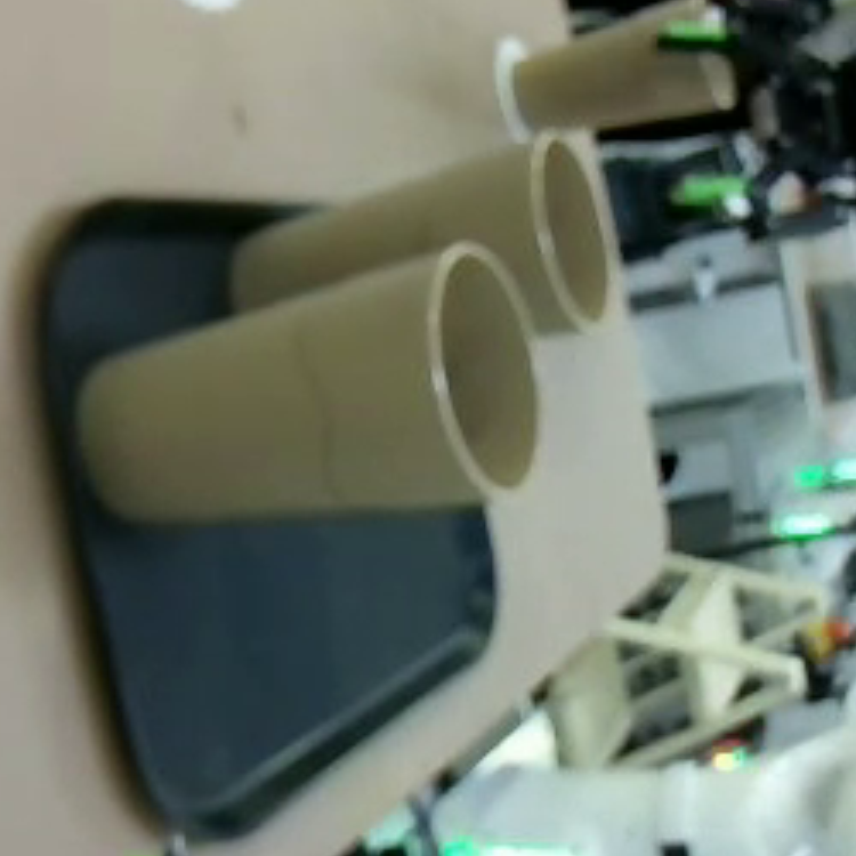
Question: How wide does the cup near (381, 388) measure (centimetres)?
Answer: Close to 7.4 cm.

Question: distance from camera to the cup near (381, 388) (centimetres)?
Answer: Estimated at 38.8 cm.

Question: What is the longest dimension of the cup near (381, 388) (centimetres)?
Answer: Best guess, 16.8 cm.

